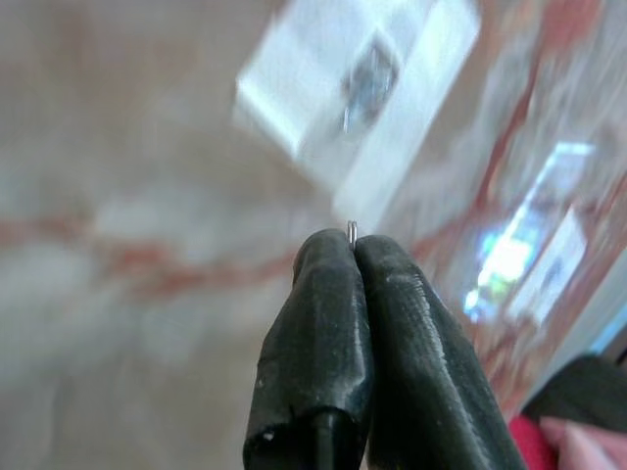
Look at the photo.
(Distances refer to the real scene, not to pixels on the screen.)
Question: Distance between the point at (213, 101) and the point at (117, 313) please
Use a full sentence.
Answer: The vector from the point at (213, 101) to the point at (117, 313) has a length of 0.086 m.

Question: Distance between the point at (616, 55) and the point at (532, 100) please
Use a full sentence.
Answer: The vector from the point at (616, 55) to the point at (532, 100) has a length of 0.104 m.

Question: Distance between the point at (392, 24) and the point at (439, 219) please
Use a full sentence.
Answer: The vector from the point at (392, 24) to the point at (439, 219) has a length of 0.123 m.

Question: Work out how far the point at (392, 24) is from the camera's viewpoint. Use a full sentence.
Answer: The estimated depth of the point at (392, 24) from the camera is 0.164 m.

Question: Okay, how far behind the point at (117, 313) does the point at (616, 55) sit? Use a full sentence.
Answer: The depth of the point at (616, 55) minus the depth of the point at (117, 313) comes out to 0.147 m.

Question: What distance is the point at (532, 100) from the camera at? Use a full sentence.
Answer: The distance from the camera to the point at (532, 100) is 0.254 m.

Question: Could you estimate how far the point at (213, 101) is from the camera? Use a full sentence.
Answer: The camera sees the point at (213, 101) at a depth of 0.136 m.

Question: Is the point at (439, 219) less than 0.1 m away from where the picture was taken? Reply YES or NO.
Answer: NO

